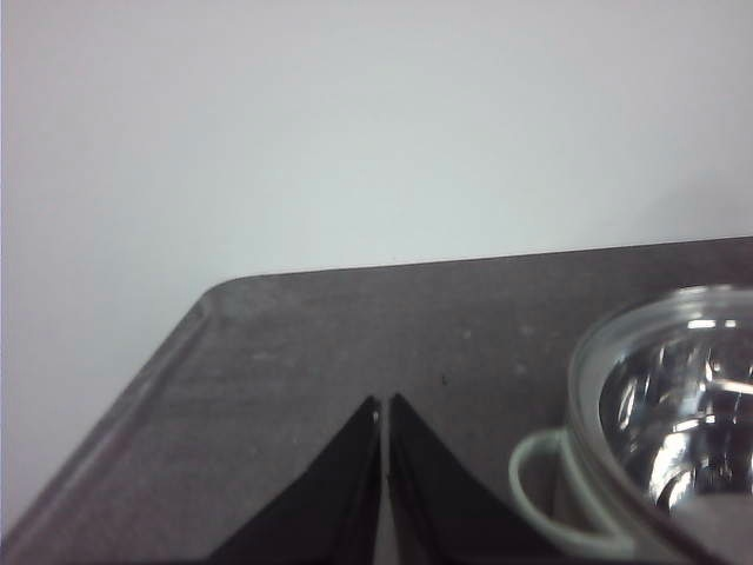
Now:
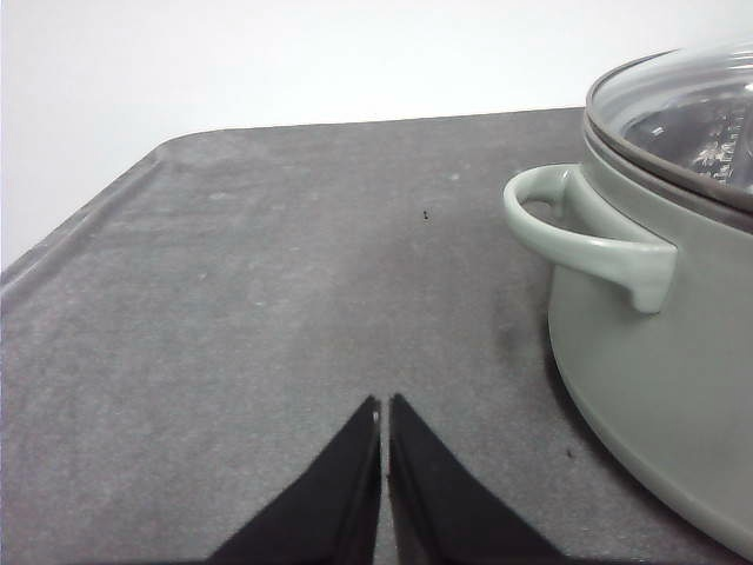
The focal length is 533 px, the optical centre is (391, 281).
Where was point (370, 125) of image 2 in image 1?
[389, 269]
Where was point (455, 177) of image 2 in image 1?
[468, 334]
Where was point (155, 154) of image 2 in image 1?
[201, 306]
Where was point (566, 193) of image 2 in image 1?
[555, 452]
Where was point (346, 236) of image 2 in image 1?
hidden
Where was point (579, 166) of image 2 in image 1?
[566, 433]
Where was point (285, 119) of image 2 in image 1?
[314, 266]
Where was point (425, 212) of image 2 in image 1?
[443, 376]
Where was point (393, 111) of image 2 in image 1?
[410, 257]
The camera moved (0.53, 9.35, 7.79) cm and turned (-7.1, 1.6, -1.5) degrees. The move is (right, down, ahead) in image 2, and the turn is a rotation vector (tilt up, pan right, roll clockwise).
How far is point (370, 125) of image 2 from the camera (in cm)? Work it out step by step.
In image 1: (389, 269)
Lens distortion: small
With the camera's turn undone = (389, 269) rotated by (7.1, -1.6, 1.5) degrees = (375, 202)
Shift in y = 202 - 125 = 77 px
Pixels from centre = 202 - 281 = -79 px
Depth = (focal length × move down - pixels from centre × move ahead) / shift = (533 × 9.35 - (-79) × 7.79) / 77 = (4983.55 - (-615.41)) / 77 = 5598.96 / 77 = 72.7 cm
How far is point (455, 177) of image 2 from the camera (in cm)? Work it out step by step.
In image 1: (468, 334)
Lens distortion: small
With the camera's turn undone = (468, 334) rotated by (7.1, -1.6, 1.5) degrees = (452, 269)
Shift in y = 269 - 177 = 92 px
Pixels from centre = 269 - 281 = -12 px
Depth = (focal length × move down - pixels from centre × move ahead) / shift = (533 × 9.35 - (-12) × 7.79) / 92 = (4983.55 - (-93.48)) / 92 = 5077.03 / 92 = 55.2 cm
